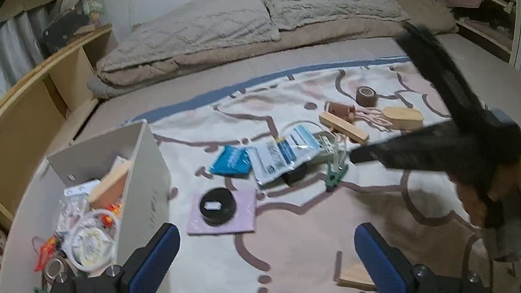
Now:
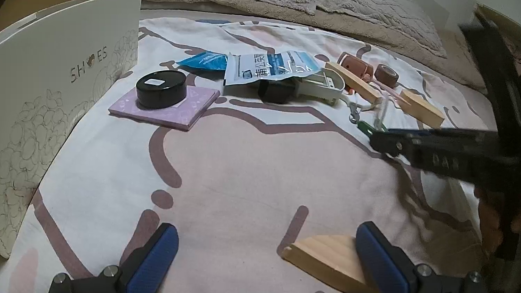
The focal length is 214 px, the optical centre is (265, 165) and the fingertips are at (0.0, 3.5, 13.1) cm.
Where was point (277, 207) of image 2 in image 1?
[326, 258]
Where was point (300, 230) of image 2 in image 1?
[341, 266]
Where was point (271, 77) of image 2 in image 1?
[288, 167]
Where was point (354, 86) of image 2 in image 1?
[344, 131]
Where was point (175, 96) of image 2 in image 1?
[231, 208]
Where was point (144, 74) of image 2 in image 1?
[197, 196]
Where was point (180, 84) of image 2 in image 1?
[230, 198]
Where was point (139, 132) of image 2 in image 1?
[223, 244]
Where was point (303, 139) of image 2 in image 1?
[325, 205]
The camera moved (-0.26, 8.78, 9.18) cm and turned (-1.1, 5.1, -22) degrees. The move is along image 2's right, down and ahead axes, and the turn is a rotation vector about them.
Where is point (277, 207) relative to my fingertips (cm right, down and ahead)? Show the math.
Same point in image 1: (326, 258)
Lens distortion: too large to triangulate
Depth by eye ≈ 12.3 cm
Right of the camera = (x - centre x) × depth / focal length = (277 - 265) × 12.3 / 214 = 0.7 cm
Down from the camera = (y - centre y) × depth / focal length = (207 - 165) × 12.3 / 214 = 2.4 cm
From the fingertips = (right, down, depth) - fingertips = (0.7, 2.4, 12.3) - (0.0, 3.5, 13.1) = (0.7, -1.1, -0.8) cm
Would closing now pinch that exact spot? maybe
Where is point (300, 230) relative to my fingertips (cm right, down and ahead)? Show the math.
Same point in image 1: (341, 266)
Lens distortion: too large to triangulate
Depth by eye ≈ 11.5 cm
Right of the camera ≈ 2.0 cm
Down from the camera ≈ 3.7 cm
From the fingertips = (right, down, depth) - fingertips = (2.0, 3.7, 11.5) - (0.0, 3.5, 13.1) = (2.0, 0.2, -1.6) cm
Would closing now pinch that exact spot? maybe
